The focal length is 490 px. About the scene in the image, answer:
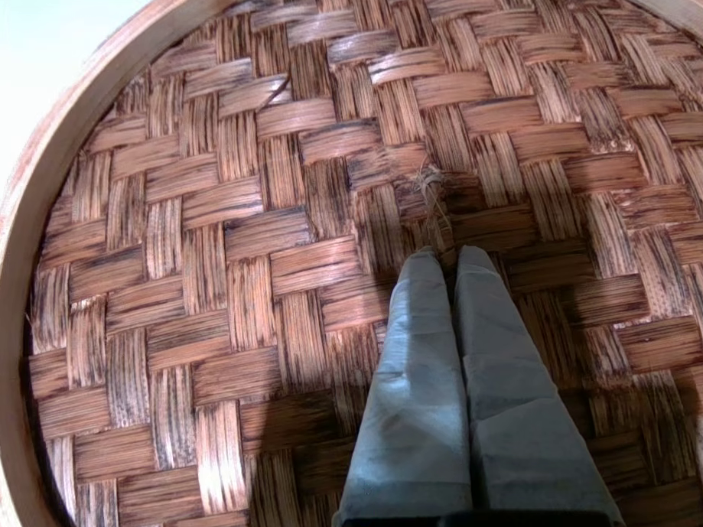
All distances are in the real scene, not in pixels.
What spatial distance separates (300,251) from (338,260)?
0.01 metres

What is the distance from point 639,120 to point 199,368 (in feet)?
0.56

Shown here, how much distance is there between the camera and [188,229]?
0.556 feet

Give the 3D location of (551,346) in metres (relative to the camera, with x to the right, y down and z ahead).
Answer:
(0.061, 0.025, 0.145)

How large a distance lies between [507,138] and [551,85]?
0.090ft

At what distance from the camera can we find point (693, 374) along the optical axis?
13.8 cm

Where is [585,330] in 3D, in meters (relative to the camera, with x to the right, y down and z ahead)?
(0.072, 0.021, 0.146)

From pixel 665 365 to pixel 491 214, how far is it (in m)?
0.07

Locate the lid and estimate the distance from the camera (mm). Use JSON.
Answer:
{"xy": [218, 219], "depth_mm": 168}

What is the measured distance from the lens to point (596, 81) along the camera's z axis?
0.17 meters

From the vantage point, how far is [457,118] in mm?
169

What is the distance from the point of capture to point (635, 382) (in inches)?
5.51

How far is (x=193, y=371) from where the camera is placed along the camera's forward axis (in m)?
0.16

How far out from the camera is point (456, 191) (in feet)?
0.54

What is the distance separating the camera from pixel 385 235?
0.16 metres
